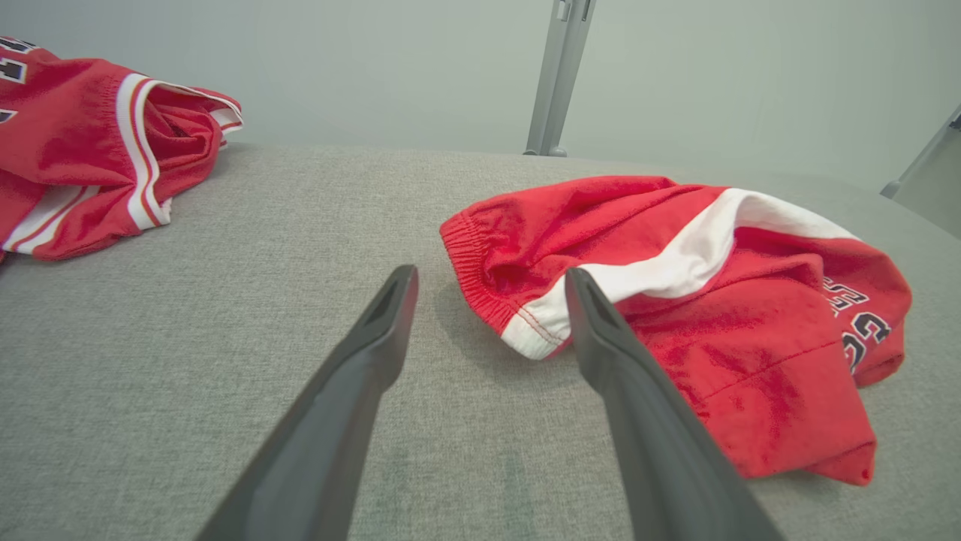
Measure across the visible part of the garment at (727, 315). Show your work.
True size ≈ 17.9 cm
Opposite edges: (504, 194), (858, 387)
Size in pixels = √((858 − 504)² + (387 − 194)²) = 403 px
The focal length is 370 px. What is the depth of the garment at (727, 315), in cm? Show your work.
Depth = focal length × true size / size in pixels = 370 × 17.9 / 403 = 16.4 cm
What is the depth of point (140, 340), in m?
0.175
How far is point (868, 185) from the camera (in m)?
0.925
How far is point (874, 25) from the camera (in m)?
0.661
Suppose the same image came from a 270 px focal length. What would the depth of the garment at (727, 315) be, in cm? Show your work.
Depth = focal length × true size / size in pixels = 270 × 17.9 / 403 = 12.0 cm
